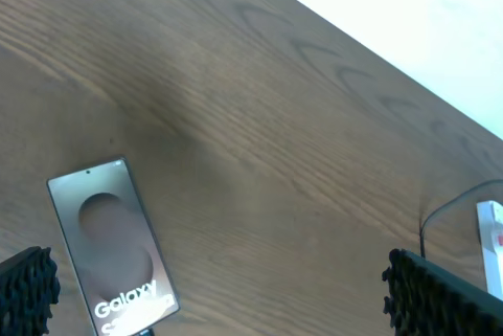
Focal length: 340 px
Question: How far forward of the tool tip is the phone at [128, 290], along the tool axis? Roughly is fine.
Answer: About 6in along the axis.

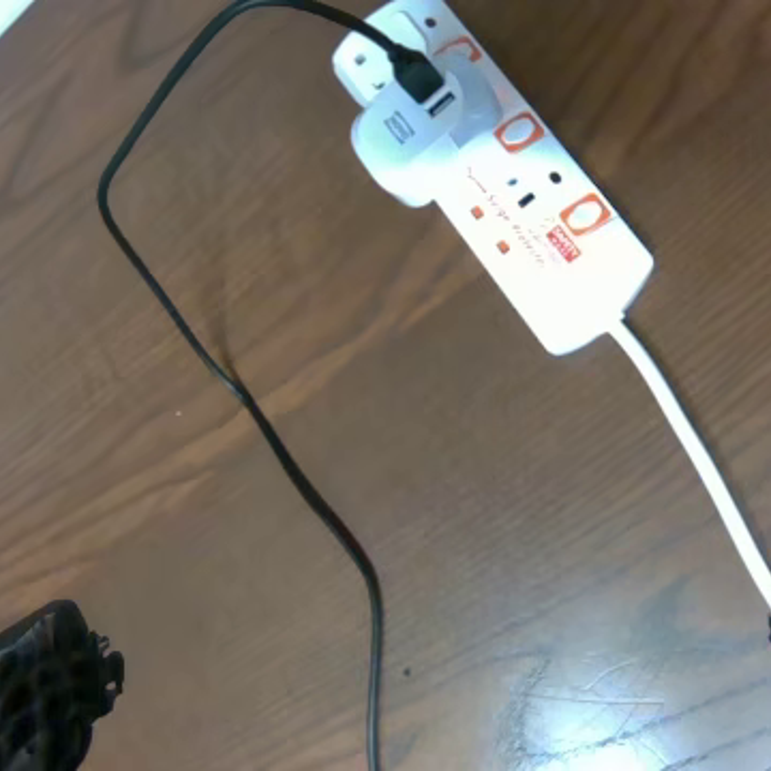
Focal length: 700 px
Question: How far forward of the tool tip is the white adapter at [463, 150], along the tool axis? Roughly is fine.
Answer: About 11in along the axis.

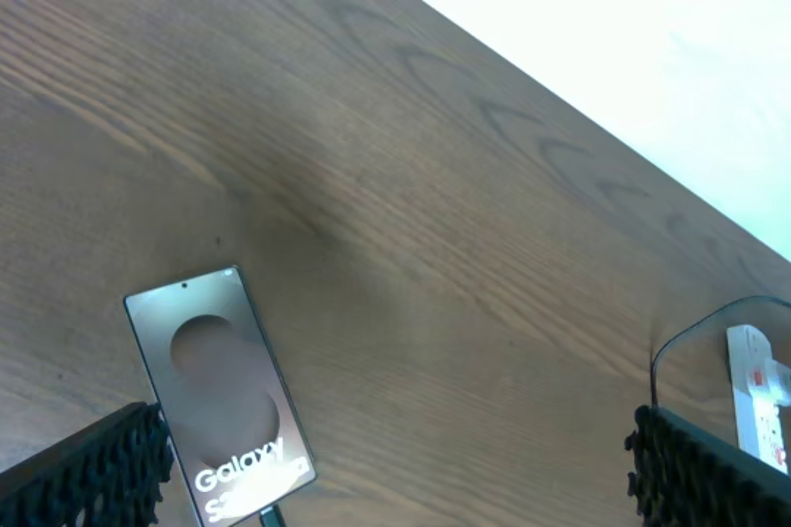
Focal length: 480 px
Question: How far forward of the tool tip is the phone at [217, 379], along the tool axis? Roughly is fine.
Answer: About 7in along the axis.

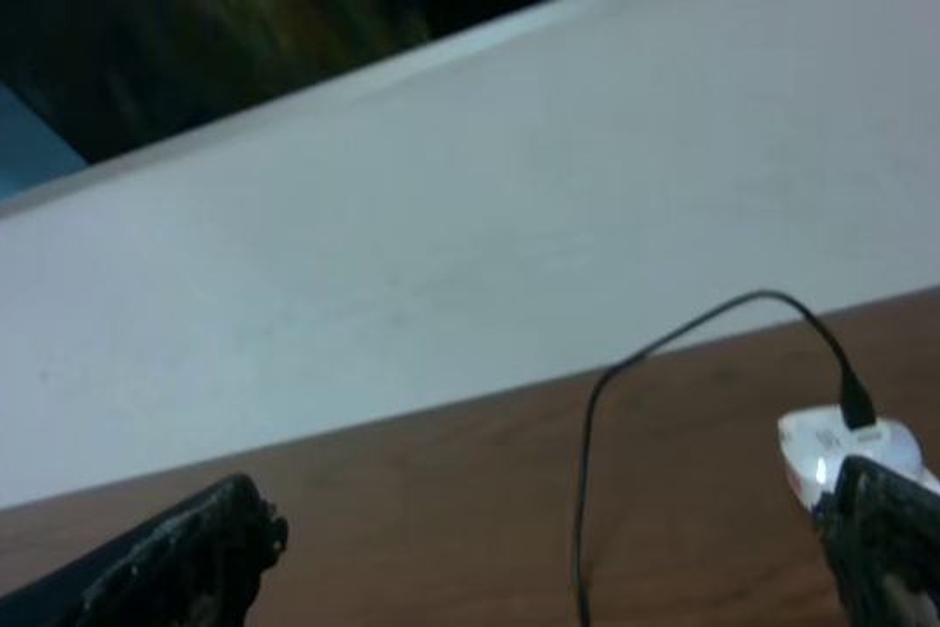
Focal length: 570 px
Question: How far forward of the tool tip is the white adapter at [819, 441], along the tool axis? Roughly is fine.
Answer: About 8in along the axis.

